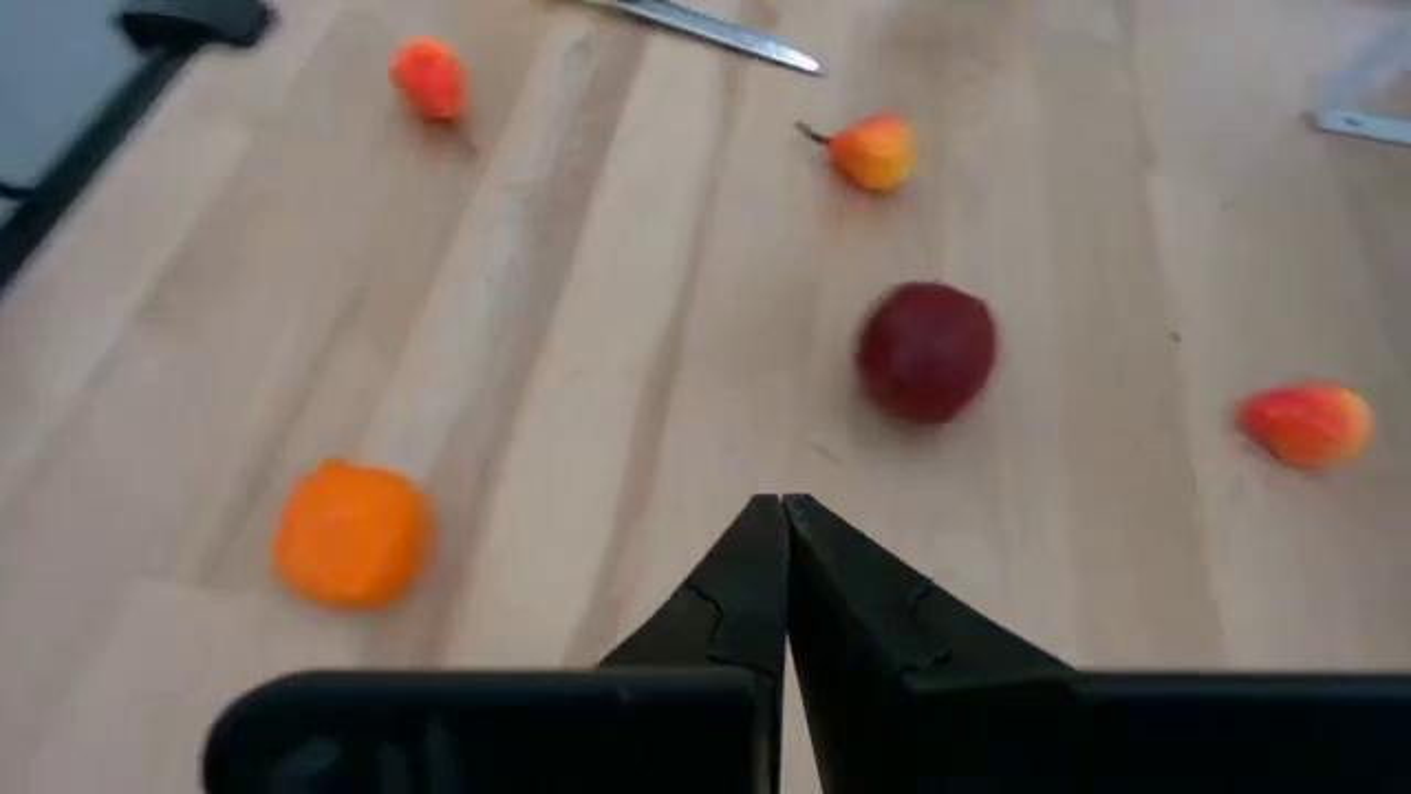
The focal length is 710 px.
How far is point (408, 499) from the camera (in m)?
0.20
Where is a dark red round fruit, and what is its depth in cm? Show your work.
Position in the image: (929, 331)
Endpoints: (904, 418), (947, 288)
Apparent size = √((947 − 904)² + (418 − 288)²) = 137 px
Actual size ≈ 4.4 cm
Distance = focal length × actual size / apparent size = 710 × 4.4 / 137 = 22.8 cm
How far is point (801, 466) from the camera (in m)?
0.24
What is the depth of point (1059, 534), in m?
0.23
